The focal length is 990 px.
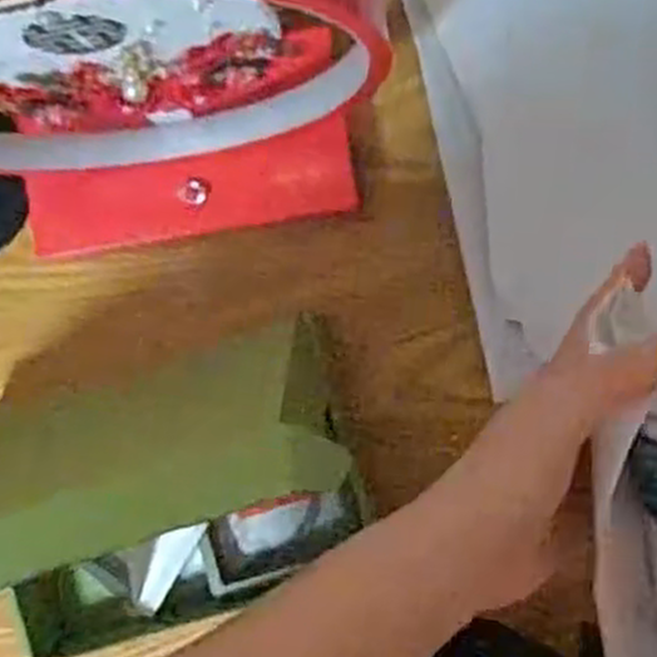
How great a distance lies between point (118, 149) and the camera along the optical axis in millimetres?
532

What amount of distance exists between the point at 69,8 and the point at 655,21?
301 millimetres

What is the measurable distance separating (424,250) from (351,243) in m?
0.041

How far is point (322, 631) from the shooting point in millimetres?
354

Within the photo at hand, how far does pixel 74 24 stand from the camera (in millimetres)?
387

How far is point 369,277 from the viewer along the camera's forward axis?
1.832 ft

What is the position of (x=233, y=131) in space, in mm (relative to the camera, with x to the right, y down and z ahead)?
(-50, -106, 531)

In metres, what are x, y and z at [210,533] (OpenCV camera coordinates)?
(-0.065, 0.113, 0.552)

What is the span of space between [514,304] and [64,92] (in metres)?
0.238

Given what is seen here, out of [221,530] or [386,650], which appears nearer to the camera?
[386,650]

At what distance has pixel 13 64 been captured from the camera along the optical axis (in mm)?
427

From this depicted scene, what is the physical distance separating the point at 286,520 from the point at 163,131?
0.731ft

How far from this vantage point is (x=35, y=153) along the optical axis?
528mm

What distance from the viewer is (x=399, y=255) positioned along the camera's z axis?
552 millimetres

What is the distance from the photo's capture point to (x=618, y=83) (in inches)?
20.12

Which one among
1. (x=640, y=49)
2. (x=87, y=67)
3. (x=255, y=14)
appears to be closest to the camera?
(x=255, y=14)

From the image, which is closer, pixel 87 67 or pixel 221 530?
pixel 87 67

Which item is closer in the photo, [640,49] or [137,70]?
[137,70]

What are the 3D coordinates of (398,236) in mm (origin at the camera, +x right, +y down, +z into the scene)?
(39, -52, 550)

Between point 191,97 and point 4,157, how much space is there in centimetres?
11.1

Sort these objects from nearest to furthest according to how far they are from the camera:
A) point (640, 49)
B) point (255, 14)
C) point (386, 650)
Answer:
point (386, 650), point (255, 14), point (640, 49)

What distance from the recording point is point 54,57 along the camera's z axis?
430 mm

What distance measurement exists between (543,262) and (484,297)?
3.7 cm
